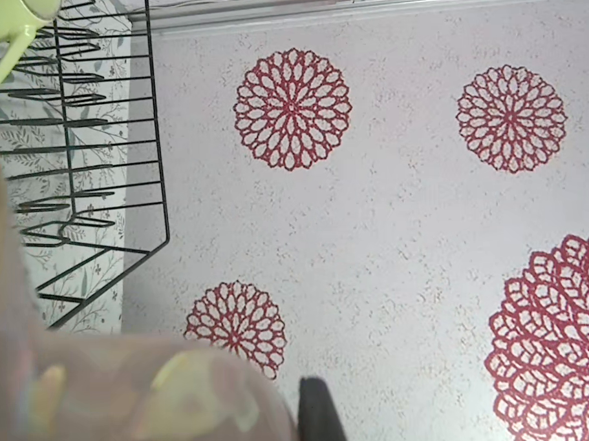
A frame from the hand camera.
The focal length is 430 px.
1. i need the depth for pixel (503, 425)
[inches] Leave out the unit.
27.0
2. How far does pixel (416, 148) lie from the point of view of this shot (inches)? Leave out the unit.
28.4
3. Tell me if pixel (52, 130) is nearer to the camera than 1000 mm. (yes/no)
Yes
